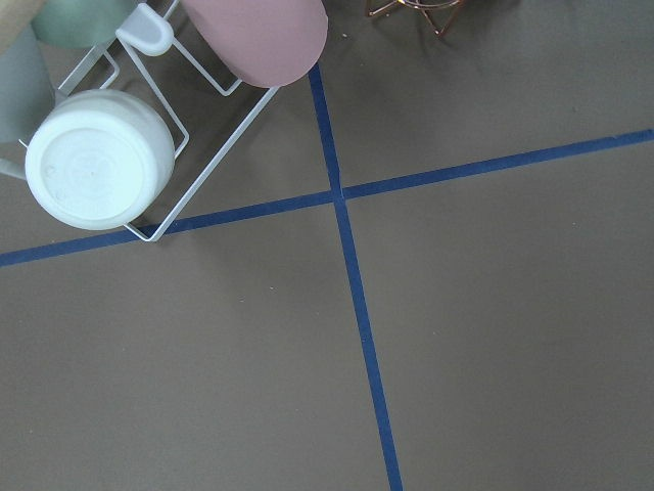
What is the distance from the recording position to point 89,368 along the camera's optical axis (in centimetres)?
37.8

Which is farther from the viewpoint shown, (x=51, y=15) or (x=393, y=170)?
(x=393, y=170)

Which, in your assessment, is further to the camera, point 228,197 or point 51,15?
point 228,197

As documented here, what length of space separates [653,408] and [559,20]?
32.9 cm

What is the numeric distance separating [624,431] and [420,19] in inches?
14.84

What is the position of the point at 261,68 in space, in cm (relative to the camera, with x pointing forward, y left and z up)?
(30.1, 4.2, 11.4)

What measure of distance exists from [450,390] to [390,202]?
6.31 inches

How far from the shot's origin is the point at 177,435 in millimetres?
380

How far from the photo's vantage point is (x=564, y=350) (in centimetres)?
38.9

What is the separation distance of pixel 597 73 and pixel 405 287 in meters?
0.238

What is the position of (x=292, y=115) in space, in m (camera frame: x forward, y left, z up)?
(0.384, 0.028, 0.108)

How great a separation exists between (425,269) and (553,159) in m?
0.139

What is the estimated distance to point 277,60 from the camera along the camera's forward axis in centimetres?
29.7

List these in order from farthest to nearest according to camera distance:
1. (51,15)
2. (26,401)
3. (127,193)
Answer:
(26,401) > (51,15) > (127,193)

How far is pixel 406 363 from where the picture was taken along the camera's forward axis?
38.5cm

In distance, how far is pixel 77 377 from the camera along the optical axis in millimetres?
378

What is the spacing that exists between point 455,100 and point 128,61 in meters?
0.264

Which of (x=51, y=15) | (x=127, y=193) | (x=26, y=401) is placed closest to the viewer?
(x=127, y=193)

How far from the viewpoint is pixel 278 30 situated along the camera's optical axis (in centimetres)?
27.0

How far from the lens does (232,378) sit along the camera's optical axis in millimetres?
381

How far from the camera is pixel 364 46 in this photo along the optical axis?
38.6 cm

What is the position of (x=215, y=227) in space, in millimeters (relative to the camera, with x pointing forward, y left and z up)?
(382, 90, 17)
